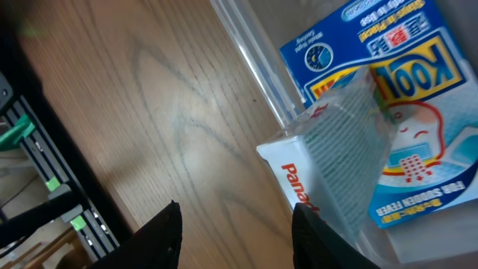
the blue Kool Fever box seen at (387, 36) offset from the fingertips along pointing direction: 0.112 m
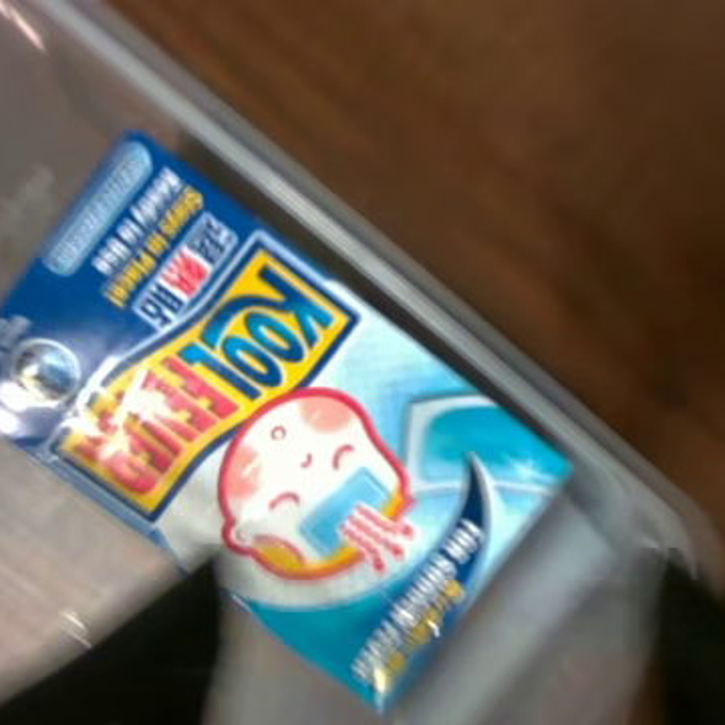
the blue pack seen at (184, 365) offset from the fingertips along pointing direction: 0.108 m
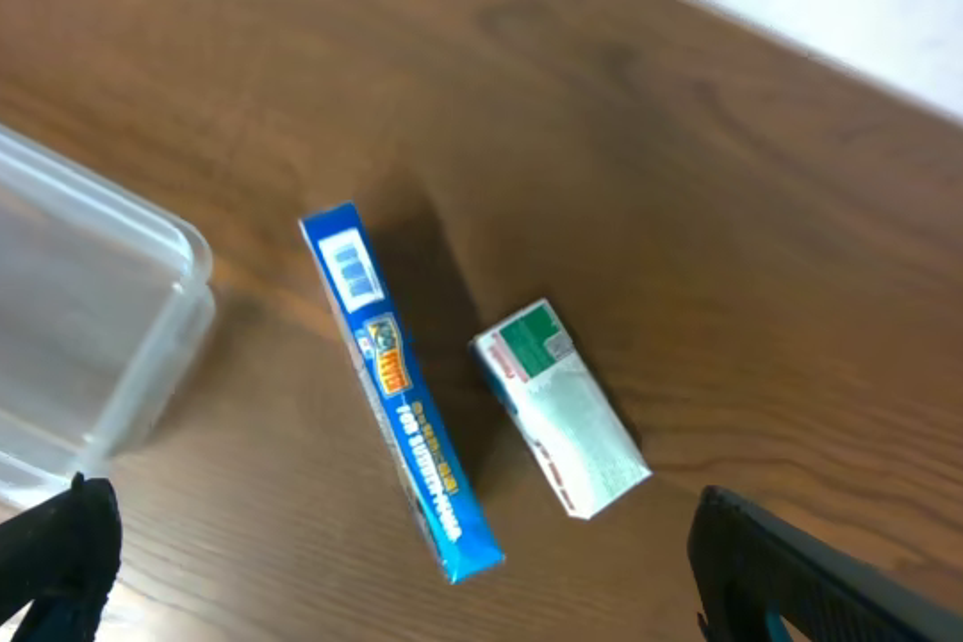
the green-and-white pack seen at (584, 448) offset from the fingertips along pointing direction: 0.196 m
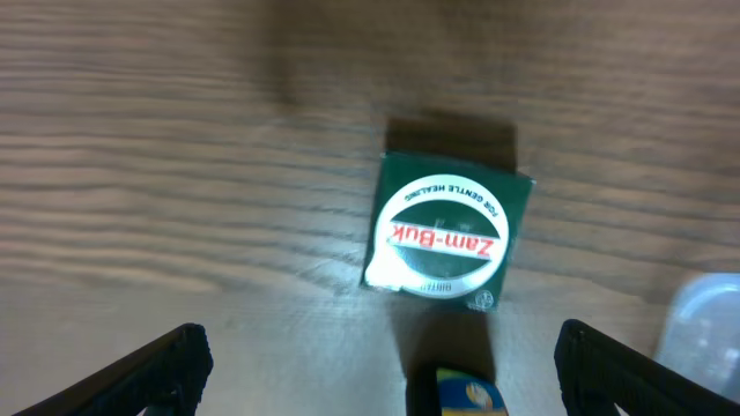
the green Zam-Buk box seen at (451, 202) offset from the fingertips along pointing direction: 0.069 m
